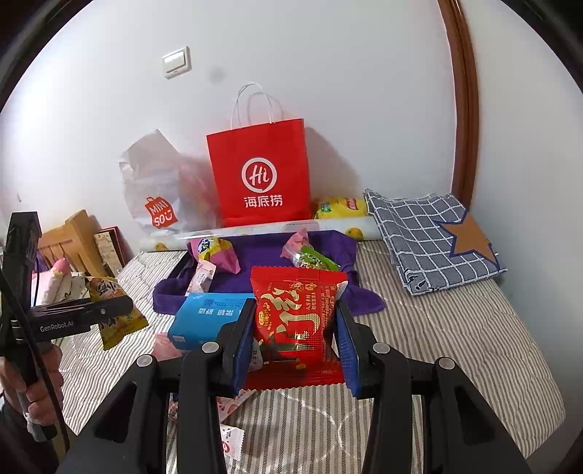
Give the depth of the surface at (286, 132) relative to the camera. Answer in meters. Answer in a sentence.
The distance from the camera to the surface at (286, 132) is 0.429 m.
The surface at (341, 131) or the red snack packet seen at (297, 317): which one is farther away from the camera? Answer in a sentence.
Ranking the surface at (341, 131) and the red snack packet seen at (297, 317) by depth, the farther comes out as the surface at (341, 131).
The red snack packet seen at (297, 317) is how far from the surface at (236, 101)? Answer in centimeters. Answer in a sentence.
The surface at (236, 101) and the red snack packet seen at (297, 317) are 58.3 cm apart.
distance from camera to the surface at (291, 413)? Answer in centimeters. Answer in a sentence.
From the lens, the surface at (291, 413) is about 19.8 cm away.
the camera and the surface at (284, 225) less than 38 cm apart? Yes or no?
No.
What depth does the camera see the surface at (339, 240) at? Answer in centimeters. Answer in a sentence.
From the viewpoint of this photo, the surface at (339, 240) is 45.5 cm away.
